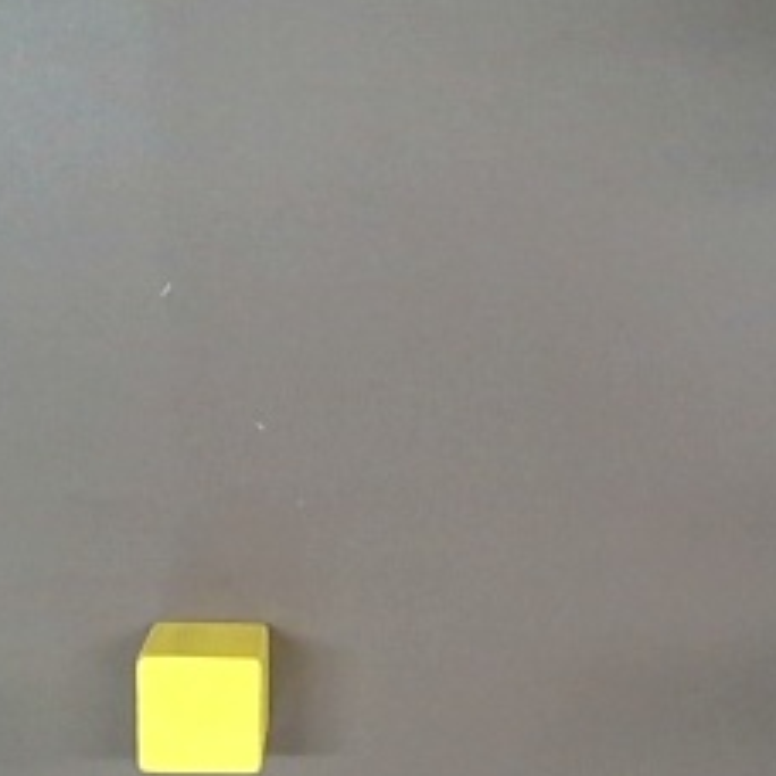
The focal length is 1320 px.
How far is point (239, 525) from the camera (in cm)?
56.1
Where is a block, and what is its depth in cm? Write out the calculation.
Position in the image: (202, 699)
Opposite edges: (202, 624), (202, 774)
Size in the image = 774 - 624 = 150 px
Actual size ≈ 6.2 cm
Distance = focal length · actual size / size in the image = 1320 · 6.2 / 150 = 54.6 cm
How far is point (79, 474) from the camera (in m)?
0.557
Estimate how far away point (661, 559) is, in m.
0.564
